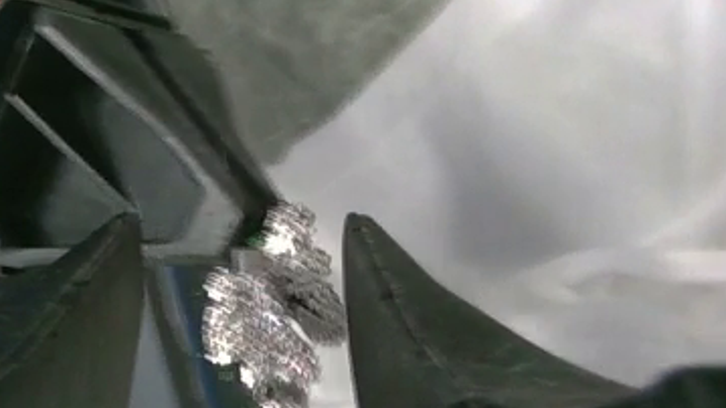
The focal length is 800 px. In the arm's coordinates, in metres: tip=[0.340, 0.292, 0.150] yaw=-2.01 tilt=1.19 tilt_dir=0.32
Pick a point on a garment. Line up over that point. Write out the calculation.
Garment: pixel (631, 148)
Spot straight below the gripper: (264, 228)
Offset right in the image ≈ -0.012 m (as if seen from straight overhead; perspective puts the point's pixel right of the landing spot)
Offset up in the image ≈ 0.003 m
Image right, in the arm's axes = (cos(yaw), sin(yaw)) = (cos(-2.01), sin(-2.01)) = (-0.425, -0.905)
Image up, in the arm's axes = (-sin(yaw), cos(yaw)) = (0.905, -0.425)
Move = offset right × image right + offset up × image up = -0.012 × (-0.425, -0.905) + 0.003 × (0.905, -0.425) = (0.008, 0.010) m
Goal = tip + move = (0.340, 0.292) + (0.008, 0.010) = (0.348, 0.302) m
Length of the move = √(0.008² + 0.010²) = 0.013 m
Lined up to begin with (within 0.02 m)? 0.013 < 0.02, so yes
